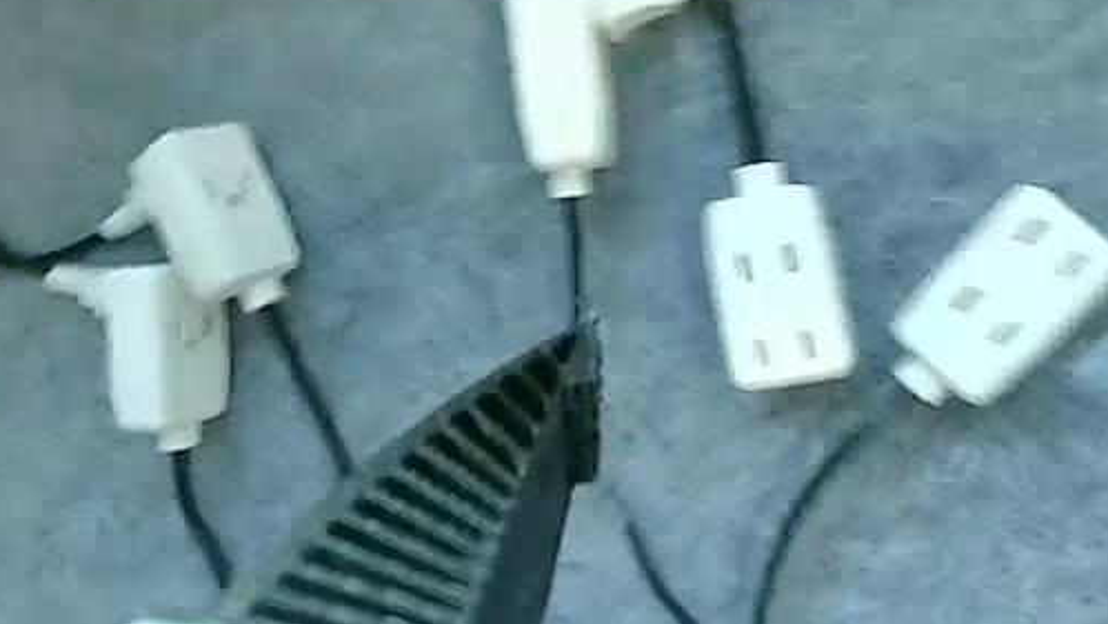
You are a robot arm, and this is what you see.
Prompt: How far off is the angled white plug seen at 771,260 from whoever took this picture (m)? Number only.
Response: 0.26

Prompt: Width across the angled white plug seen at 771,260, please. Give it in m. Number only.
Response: 0.03

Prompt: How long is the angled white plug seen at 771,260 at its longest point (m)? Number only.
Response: 0.06

